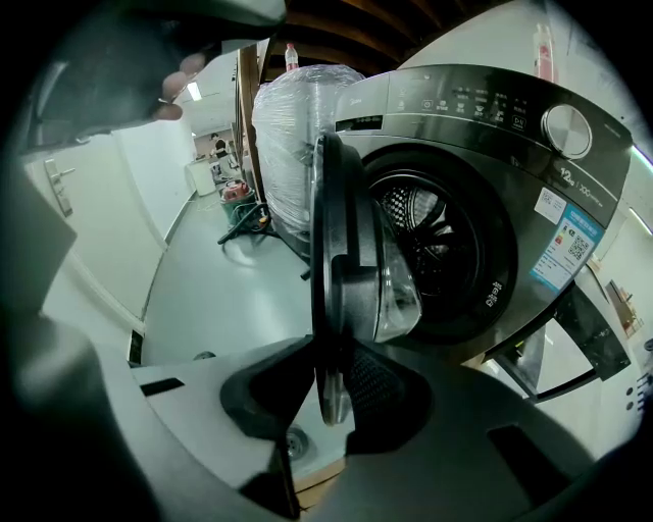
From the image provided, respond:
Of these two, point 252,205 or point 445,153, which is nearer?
point 445,153

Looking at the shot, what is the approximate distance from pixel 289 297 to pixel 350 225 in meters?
0.814

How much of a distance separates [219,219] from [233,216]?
0.730 meters

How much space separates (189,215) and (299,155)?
2.499 m

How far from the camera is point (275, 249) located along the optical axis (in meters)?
1.163

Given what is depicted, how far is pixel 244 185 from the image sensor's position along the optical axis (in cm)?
117.4

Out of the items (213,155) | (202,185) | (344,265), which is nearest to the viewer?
(344,265)

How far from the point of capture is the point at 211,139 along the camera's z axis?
2789mm

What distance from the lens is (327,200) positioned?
102mm

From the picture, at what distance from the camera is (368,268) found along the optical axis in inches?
3.95

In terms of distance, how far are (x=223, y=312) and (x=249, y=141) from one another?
1.410 m

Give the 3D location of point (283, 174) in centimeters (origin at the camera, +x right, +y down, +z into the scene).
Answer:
(-24.3, -46.9, 73.9)

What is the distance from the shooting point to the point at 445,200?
21.7 centimetres

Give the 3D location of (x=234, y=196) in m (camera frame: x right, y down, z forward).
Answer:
(-0.789, -0.556, 1.110)

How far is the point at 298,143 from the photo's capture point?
0.599m

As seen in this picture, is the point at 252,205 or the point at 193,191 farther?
the point at 193,191

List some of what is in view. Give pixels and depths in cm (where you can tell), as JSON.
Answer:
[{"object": "door", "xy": [342, 224], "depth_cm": 10.1}, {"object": "washing machine", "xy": [490, 133]}]

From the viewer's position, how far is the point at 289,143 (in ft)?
2.013
